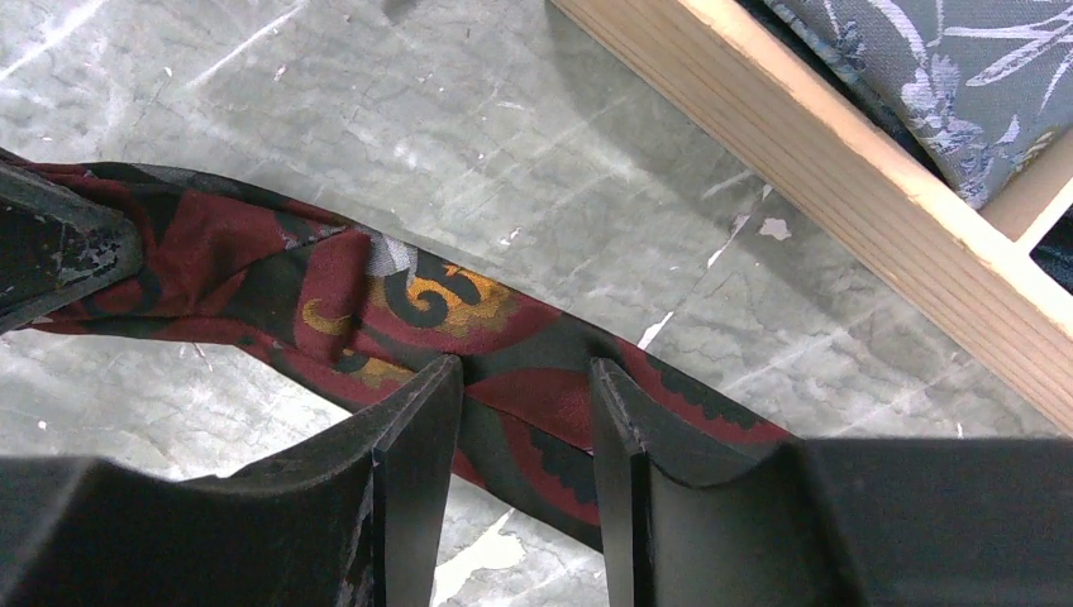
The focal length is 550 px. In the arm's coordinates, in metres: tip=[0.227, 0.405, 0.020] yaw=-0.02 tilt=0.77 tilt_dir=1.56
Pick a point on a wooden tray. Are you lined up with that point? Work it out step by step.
Wooden tray: at (944, 252)
Going straight down, the gripper lands at: (526, 366)
Offset right in the image ≈ 0.090 m
Offset up in the image ≈ 0.033 m
Image right, in the arm's axes = (cos(yaw), sin(yaw)) = (cos(-0.02), sin(-0.02)) = (1.000, -0.020)
Image up, in the arm's axes = (-sin(yaw), cos(yaw)) = (0.020, 1.000)
Move = offset right × image right + offset up × image up = 0.090 × (1.000, -0.020) + 0.033 × (0.020, 1.000) = (0.091, 0.031) m
Target = tip + move = (0.227, 0.405) + (0.091, 0.031) = (0.318, 0.436) m
Distance to move = √(0.091² + 0.031²) = 0.096 m
Lined up (within 0.02 m)? 0.096 ≥ 0.02, so no
